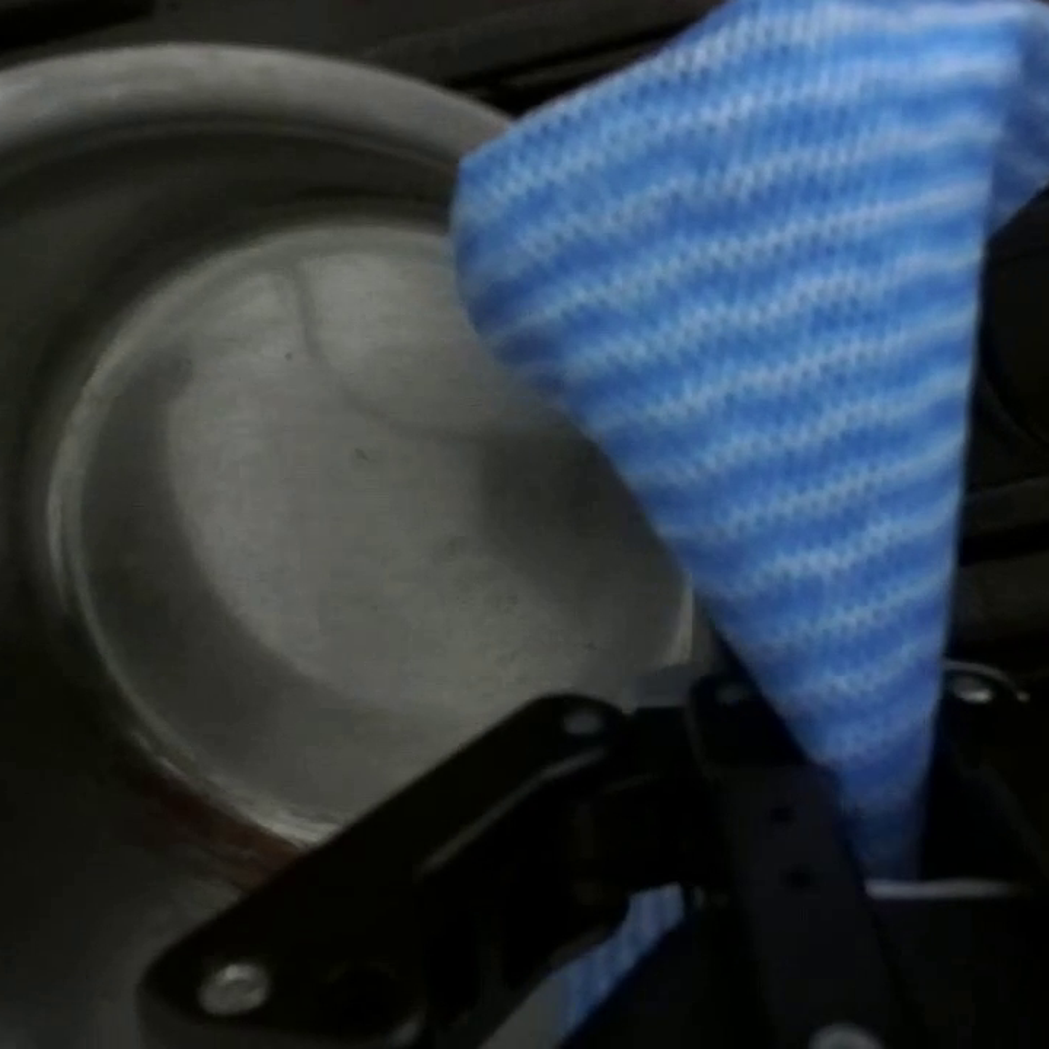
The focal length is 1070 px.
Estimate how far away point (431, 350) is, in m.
0.201
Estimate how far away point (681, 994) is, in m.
0.084
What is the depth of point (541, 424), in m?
0.205
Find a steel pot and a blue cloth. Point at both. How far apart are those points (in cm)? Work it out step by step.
Steel pot: at (139, 541), depth: about 20.9 cm
Blue cloth: at (727, 216), depth: about 10.7 cm
Offset in the image plane: about 10.7 cm
Depth offset = 20.9 - 10.7 = 10.2 cm
Distance = sqrt(offset in the image plane^2 + depth offset^2) = sqrt(10.7^2 + 10.2^2) = 14.8 cm
